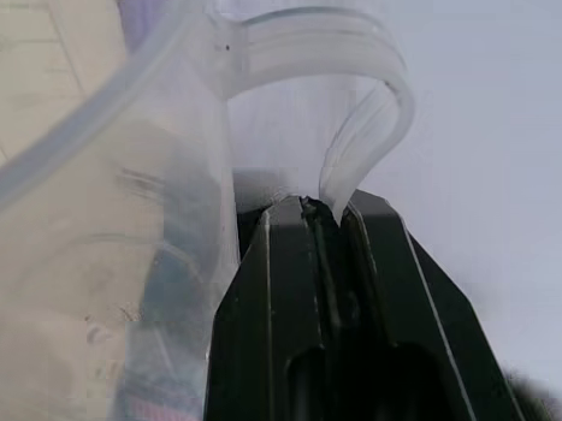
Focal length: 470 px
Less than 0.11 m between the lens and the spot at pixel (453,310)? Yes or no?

Yes.

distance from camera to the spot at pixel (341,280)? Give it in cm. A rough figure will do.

6 cm.

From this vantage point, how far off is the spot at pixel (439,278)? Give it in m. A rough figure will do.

0.06 m.

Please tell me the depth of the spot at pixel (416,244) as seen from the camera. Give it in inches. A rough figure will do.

3 in.

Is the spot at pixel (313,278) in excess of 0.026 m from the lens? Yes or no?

Yes.

